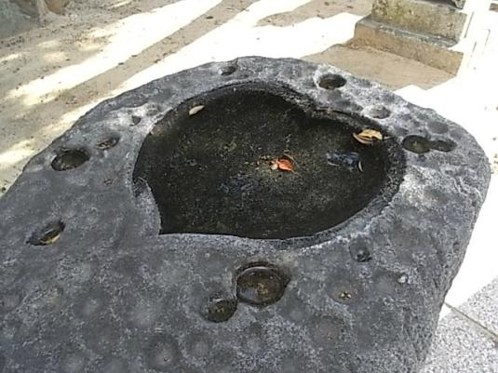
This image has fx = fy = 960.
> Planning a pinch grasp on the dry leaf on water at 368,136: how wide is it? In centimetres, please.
It measures about 2.8 centimetres.
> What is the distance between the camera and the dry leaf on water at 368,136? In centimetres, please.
Its depth is about 166.9 centimetres.
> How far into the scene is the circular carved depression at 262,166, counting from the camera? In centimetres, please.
That's 181.4 centimetres.
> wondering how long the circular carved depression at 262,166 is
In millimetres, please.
483 millimetres end to end.
